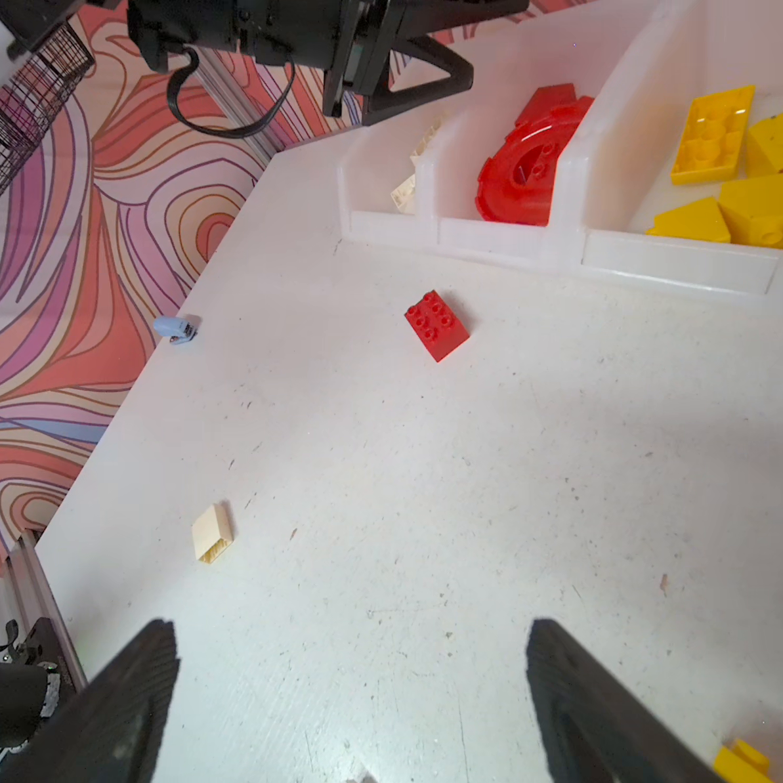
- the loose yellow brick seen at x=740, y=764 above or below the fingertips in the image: below
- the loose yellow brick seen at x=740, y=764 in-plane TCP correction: right: 5.5 inches, down: 3.7 inches
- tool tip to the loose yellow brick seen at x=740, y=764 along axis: 1.0 inches
